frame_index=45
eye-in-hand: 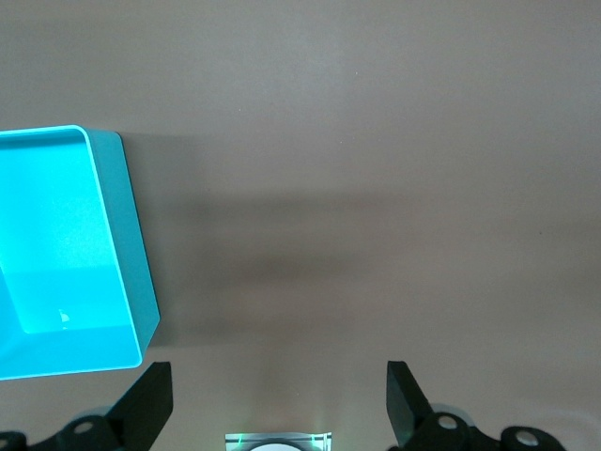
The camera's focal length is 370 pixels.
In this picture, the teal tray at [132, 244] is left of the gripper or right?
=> left
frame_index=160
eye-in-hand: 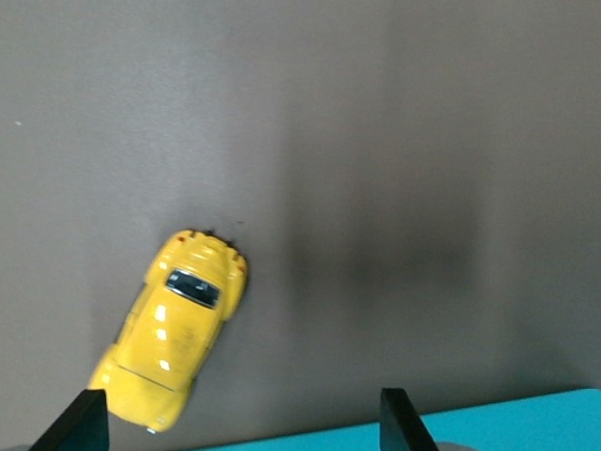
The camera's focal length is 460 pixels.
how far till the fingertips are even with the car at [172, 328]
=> 45 millimetres
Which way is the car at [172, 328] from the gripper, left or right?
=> left
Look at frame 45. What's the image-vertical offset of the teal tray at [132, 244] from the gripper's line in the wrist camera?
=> 11 millimetres up
